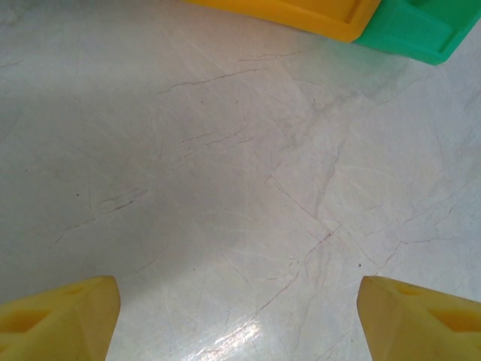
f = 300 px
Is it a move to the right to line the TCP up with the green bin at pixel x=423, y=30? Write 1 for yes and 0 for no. 1
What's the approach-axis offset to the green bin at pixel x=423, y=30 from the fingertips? approx. 16.6 centimetres
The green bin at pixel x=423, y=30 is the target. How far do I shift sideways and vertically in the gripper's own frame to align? right by 13.3 centimetres; up by 7.8 centimetres
